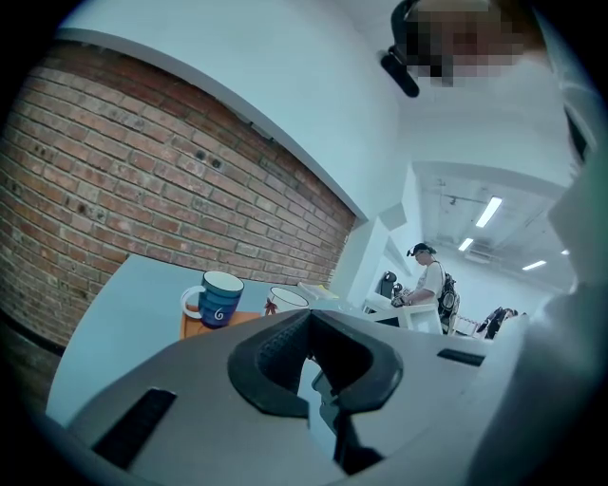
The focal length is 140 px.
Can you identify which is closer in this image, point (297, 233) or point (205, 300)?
point (205, 300)

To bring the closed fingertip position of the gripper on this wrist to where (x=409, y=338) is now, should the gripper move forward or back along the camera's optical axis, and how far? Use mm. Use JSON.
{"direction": "back", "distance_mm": 56}

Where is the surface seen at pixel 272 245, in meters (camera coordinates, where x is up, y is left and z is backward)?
(-0.020, 0.180, -0.733)

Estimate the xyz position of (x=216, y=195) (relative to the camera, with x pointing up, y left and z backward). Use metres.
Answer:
(0.186, 0.361, -0.502)

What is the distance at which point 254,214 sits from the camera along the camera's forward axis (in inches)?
24.81

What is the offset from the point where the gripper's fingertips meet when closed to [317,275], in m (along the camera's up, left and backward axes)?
(-0.200, -0.073, -0.933)

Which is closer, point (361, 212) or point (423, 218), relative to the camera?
point (361, 212)

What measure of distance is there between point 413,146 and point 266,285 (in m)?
1.76

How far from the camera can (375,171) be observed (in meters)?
1.00

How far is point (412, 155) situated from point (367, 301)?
1.50m

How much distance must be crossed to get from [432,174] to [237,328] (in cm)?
176.6

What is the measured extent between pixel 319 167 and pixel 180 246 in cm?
70.6

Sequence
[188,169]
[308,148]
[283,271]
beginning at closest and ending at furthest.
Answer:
[188,169]
[308,148]
[283,271]

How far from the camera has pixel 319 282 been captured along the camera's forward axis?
1.08 m

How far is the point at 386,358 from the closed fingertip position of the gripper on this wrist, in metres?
0.07

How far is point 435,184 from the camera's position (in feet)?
6.87

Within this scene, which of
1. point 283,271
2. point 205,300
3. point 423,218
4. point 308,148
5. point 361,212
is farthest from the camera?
point 423,218

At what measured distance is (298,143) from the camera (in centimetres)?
53.8

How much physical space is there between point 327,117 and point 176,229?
2.790 feet

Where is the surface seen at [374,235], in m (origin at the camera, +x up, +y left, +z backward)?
(0.047, -0.555, -1.109)

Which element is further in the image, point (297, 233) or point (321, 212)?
point (321, 212)

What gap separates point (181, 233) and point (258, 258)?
36.3 centimetres

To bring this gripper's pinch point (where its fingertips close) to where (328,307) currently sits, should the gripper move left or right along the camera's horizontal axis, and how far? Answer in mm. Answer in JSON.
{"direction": "right", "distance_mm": 109}

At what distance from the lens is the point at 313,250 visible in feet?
3.10

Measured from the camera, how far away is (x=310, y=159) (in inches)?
24.70

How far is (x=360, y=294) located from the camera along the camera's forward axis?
1196mm

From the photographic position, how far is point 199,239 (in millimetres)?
498
